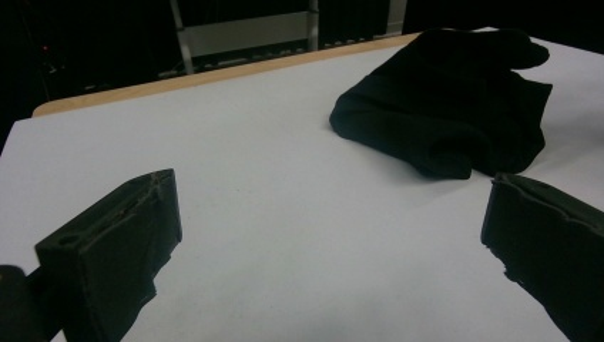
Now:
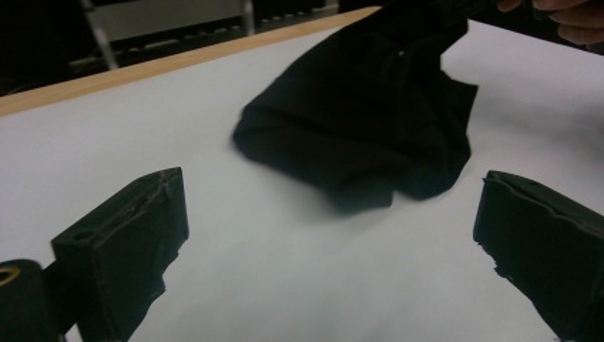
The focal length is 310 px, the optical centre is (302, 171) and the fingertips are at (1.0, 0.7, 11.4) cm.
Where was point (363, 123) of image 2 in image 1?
[445, 111]
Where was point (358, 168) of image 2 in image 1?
[445, 138]
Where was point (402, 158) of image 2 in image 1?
[483, 136]
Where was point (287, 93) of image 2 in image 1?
[378, 85]
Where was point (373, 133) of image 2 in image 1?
[454, 119]
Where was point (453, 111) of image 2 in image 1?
[527, 106]
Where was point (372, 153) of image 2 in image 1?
[457, 127]
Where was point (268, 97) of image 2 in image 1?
[362, 88]
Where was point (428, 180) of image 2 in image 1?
[502, 162]
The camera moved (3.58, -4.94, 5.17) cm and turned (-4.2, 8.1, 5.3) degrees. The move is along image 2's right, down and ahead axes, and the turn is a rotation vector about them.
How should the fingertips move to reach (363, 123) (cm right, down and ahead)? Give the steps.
In image 1: (445, 111)
Lens distortion: small
With the camera's turn undone = (445, 111) rotated by (4.2, -8.1, -5.3) degrees = (390, 80)
Shift in y = 80 - 123 = -43 px
Pixels from centre = 80 - 171 = -91 px
Depth = (focal length · move down - pixels from centre · move ahead) / shift = (310 · (-4.94) - (-91) · 5.17) / (-43) = (-1531.4 - (-470.47)) / (-43) = -1060.93 / (-43) = 24.7 cm
Right of the camera = (x - centre x) · depth / focal length = (363 - 302) · 24.7 / 310 = 4.9 cm
Down from the camera = (y - centre y) · depth / focal length = (123 - 171) · 24.7 / 310 = -3.8 cm
Offset = (right, down, depth) - fingertips = (4.9, -3.8, 24.7) - (1.0, 0.7, 11.4) = (3.9, -4.5, 13.3) cm
Between the fingers? no
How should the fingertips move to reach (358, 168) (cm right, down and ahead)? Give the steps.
In image 1: (445, 138)
Lens distortion: small
With the camera's turn undone = (445, 138) rotated by (4.2, -8.1, -5.3) degrees = (392, 106)
Shift in y = 106 - 168 = -62 px
Pixels from centre = 106 - 171 = -65 px
Depth = (focal length · move down - pixels from centre · move ahead) / shift = (310 · (-4.94) - (-65) · 5.17) / (-62) = (-1531.4 - (-336.05)) / (-62) = -1195.35 / (-62) = 19.3 cm
Right of the camera = (x - centre x) · depth / focal length = (358 - 302) · 19.3 / 310 = 3.5 cm
Down from the camera = (y - centre y) · depth / focal length = (168 - 171) · 19.3 / 310 = -0.2 cm
Offset = (right, down, depth) - fingertips = (3.5, -0.2, 19.3) - (1.0, 0.7, 11.4) = (2.5, -0.9, 7.9) cm
Between the fingers? no
